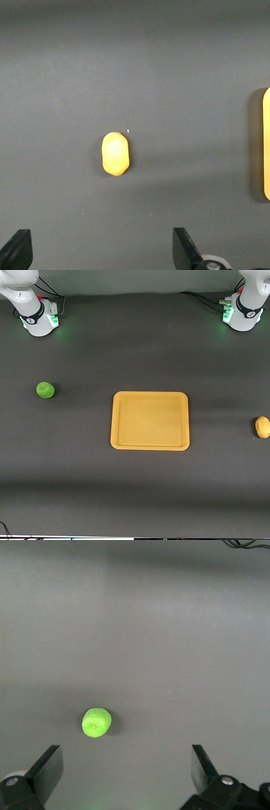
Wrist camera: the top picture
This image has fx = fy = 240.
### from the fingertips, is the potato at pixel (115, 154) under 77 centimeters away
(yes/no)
Yes

